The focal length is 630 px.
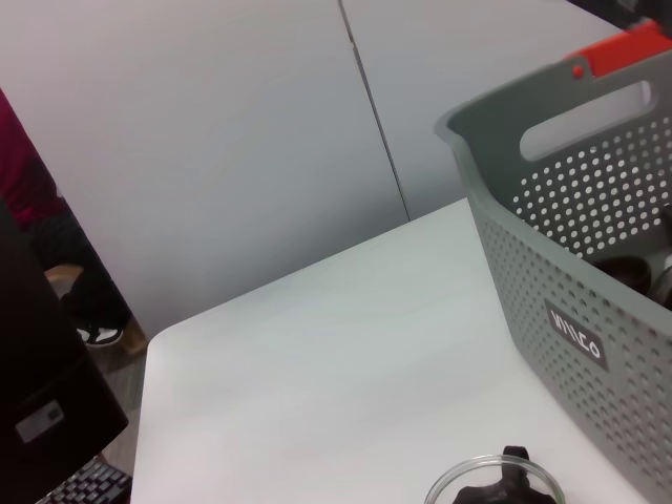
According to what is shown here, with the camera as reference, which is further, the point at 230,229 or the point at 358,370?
the point at 230,229

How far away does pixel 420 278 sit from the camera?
2.119 ft

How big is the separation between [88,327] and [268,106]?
1757 mm

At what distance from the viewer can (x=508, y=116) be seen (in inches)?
18.44

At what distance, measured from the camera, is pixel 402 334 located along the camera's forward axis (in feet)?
1.879

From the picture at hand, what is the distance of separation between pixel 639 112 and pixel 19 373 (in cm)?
65.3

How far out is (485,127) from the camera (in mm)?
465

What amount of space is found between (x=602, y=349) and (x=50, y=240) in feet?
7.058

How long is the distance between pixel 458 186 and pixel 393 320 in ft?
0.976

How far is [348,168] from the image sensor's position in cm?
79.2

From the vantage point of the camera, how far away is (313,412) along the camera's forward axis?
0.523 meters

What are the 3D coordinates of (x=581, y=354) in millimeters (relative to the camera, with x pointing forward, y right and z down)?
(345, 129, 53)

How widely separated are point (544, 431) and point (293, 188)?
46.3cm

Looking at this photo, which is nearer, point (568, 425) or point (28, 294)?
point (568, 425)

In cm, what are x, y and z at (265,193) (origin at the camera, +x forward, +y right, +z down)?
(78.8, -9.6, -7.8)

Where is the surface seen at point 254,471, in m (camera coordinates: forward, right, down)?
(0.486, -0.067, 0.164)

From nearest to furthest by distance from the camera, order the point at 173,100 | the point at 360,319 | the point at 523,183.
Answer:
the point at 523,183 → the point at 360,319 → the point at 173,100

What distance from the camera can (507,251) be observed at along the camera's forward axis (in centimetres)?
39.7

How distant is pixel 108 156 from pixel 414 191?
373mm

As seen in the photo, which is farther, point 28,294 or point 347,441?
point 28,294

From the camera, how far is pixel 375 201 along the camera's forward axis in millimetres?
818

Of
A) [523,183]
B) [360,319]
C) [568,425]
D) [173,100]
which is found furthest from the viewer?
[173,100]

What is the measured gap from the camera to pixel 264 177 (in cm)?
77.9
